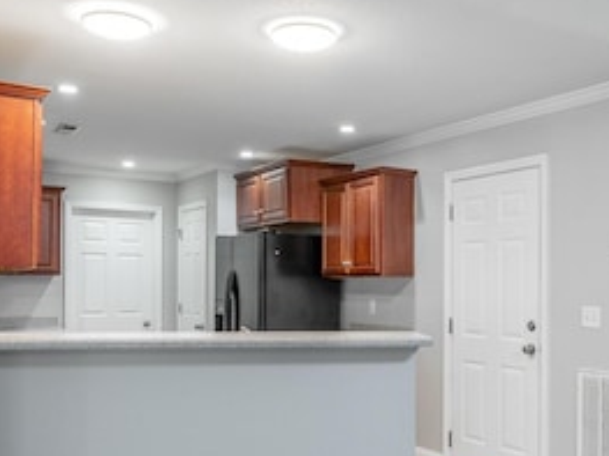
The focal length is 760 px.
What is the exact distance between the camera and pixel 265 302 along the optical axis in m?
5.92

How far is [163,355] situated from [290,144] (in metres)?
3.29

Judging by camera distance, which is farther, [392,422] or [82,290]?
[82,290]

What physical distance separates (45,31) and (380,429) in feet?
7.27

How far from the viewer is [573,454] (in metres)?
4.18

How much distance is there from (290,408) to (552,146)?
2439 millimetres

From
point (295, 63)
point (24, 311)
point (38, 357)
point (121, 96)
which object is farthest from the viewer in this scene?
point (24, 311)

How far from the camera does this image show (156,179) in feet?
25.6

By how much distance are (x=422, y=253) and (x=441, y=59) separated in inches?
80.9

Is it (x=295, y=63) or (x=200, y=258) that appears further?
(x=200, y=258)

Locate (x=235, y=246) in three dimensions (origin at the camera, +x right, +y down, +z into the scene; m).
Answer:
(-0.56, 0.16, 6.24)

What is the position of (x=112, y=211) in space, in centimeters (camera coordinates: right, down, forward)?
(-189, -14, 765)

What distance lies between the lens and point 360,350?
300 centimetres

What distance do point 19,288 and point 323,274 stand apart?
9.02ft

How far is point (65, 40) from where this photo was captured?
138 inches

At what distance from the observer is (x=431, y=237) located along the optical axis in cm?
536

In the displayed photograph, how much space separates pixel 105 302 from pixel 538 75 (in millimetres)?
5058

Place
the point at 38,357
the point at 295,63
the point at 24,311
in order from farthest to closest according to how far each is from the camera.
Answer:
the point at 24,311 → the point at 295,63 → the point at 38,357

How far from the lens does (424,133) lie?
536 cm

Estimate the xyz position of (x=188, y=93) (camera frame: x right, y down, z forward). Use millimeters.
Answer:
(-652, -757, 4426)

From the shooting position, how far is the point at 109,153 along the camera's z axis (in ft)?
21.4

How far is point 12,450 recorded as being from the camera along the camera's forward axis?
2737mm

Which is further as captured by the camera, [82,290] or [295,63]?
[82,290]
